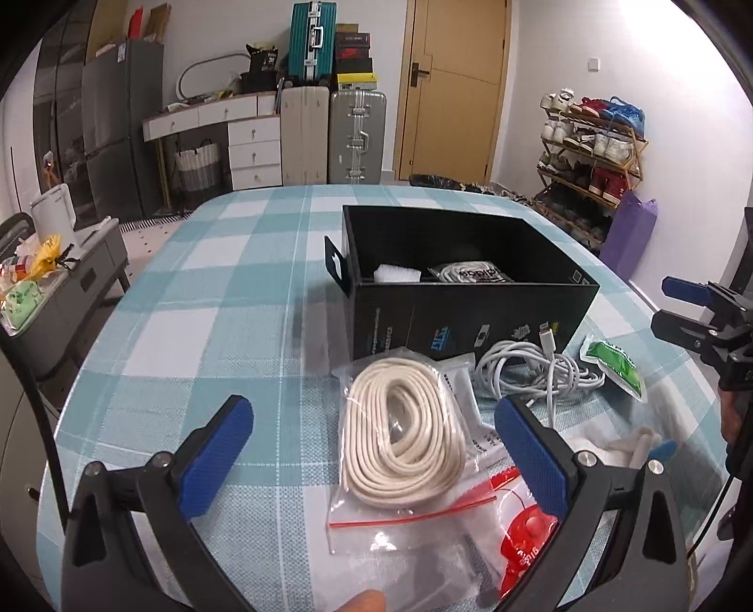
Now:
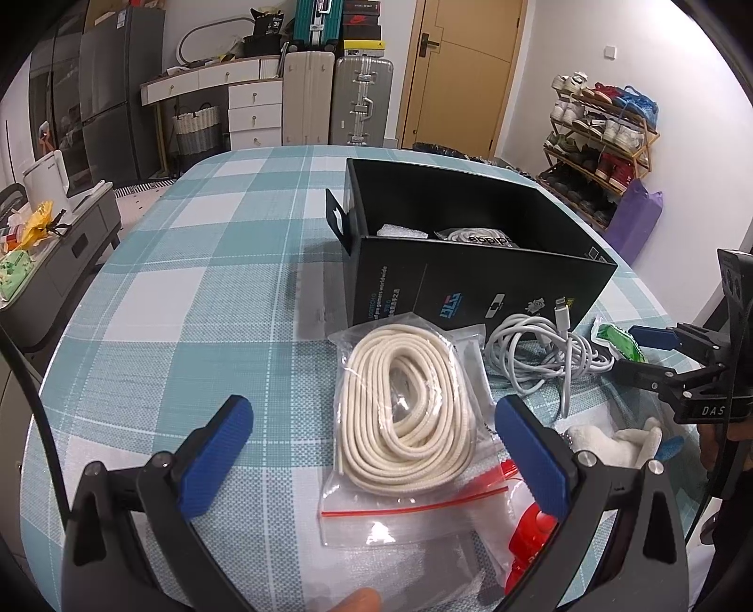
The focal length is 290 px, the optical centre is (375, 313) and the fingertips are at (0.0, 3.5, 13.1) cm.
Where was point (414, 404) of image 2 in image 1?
[408, 427]
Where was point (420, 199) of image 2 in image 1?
[413, 239]
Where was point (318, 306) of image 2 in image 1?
[322, 343]
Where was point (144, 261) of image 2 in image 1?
[157, 302]
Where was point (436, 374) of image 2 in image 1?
[427, 400]
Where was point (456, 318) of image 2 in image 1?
[446, 349]
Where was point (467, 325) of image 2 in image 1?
[456, 354]
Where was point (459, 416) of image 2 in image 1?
[449, 436]
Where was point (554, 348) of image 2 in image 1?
[544, 370]
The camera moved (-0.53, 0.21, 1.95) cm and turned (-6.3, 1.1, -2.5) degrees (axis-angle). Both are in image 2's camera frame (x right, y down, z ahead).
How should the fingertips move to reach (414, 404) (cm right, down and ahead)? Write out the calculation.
In image 1: (408, 427)
Lens distortion: small
Without the rotation = (408, 427) rotated by (6.3, -1.1, 2.5) degrees = (397, 393)
Shift in x = 397 - 414 = -17 px
Pixels from centre = 397 - 375 = 22 px
Depth = (focal length · move right - pixels from centre · move ahead) / shift = (290 · (-0.53) - 22 · 1.95) / (-17) = (-153.7 - 42.9) / (-17) = -196.6 / (-17) = 11.6 cm
Right of the camera ≈ 1.6 cm
Down from the camera ≈ 3.8 cm
Offset = (right, down, depth) - fingertips = (1.6, 3.8, 11.6) - (0.0, 3.5, 13.1) = (1.6, 0.3, -1.5) cm
Between the fingers? yes
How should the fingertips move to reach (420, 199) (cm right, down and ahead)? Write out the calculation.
In image 1: (413, 239)
Lens distortion: small
Without the rotation = (413, 239) rotated by (6.3, -1.1, 2.5) degrees = (413, 206)
Shift in x = 413 - 420 = -7 px, too small to triangulate
Depth ≈ 22.6 cm
Right of the camera ≈ 3.7 cm
Down from the camera ≈ -9.5 cm
Offset = (right, down, depth) - fingertips = (3.7, -9.5, 22.6) - (0.0, 3.5, 13.1) = (3.7, -13.0, 9.5) cm
Between the fingers? no
